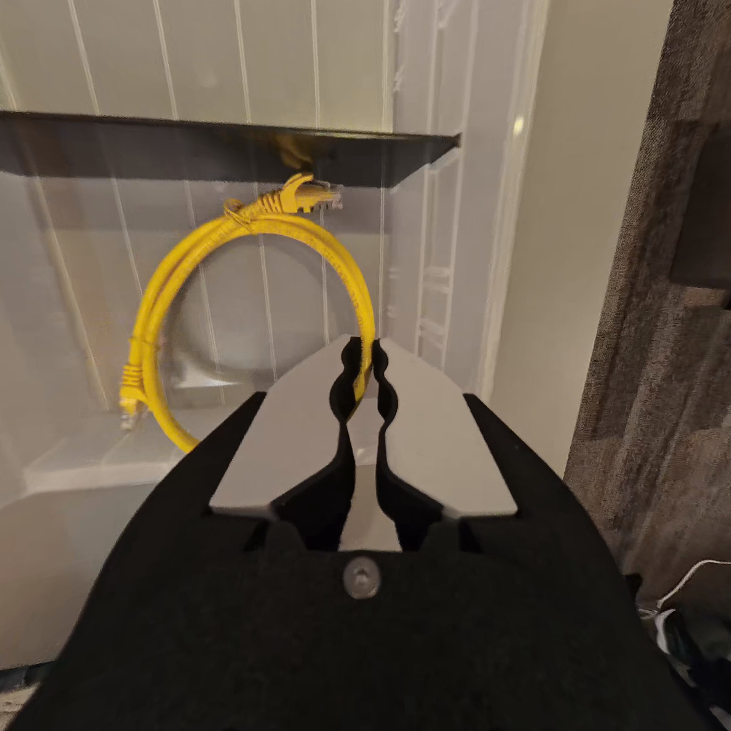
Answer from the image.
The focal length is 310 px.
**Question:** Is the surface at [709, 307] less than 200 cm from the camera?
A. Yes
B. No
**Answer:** A

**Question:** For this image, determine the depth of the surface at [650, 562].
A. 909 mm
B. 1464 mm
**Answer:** B

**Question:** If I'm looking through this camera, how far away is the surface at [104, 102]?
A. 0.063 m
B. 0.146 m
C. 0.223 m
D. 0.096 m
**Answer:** B

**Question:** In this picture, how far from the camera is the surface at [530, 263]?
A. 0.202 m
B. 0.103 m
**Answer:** A

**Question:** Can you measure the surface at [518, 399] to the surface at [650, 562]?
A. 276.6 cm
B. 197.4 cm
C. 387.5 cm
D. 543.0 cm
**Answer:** B

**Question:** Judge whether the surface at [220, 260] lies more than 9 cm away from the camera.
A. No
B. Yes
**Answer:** B

